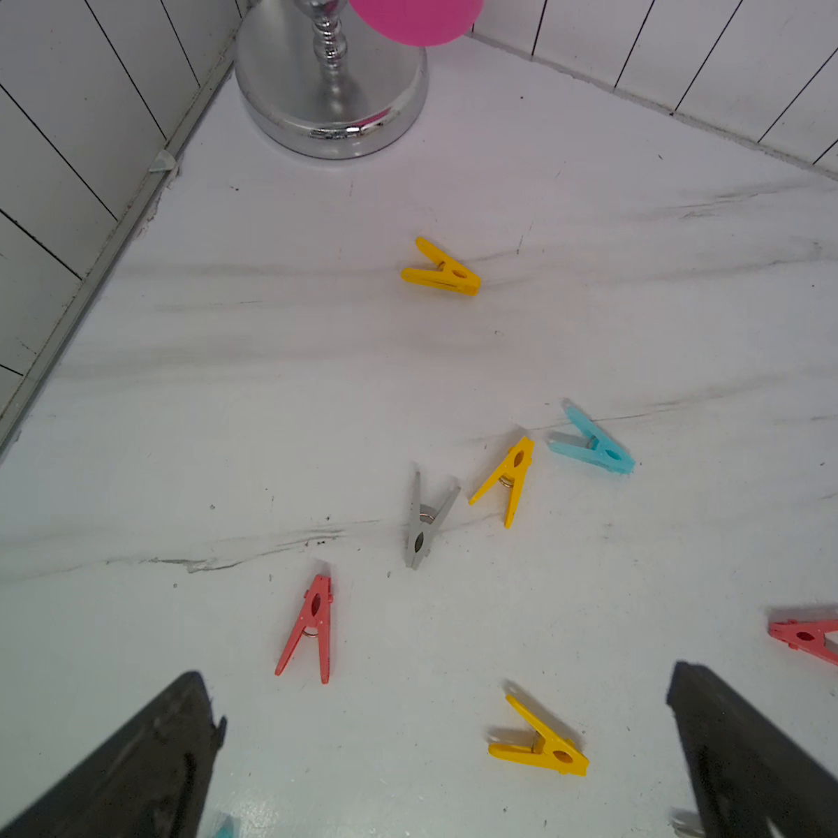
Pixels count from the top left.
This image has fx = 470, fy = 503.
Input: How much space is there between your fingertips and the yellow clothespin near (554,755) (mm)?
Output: 227mm
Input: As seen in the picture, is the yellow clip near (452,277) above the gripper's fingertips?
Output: Yes
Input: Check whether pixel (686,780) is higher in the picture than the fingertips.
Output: No
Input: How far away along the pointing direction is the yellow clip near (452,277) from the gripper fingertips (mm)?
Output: 277mm
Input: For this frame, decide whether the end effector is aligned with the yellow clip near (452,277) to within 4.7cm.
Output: Yes
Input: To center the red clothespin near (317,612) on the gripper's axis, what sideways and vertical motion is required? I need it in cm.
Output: Left by 6.4cm, down by 13.1cm
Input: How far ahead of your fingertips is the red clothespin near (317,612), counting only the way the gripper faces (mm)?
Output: 136mm
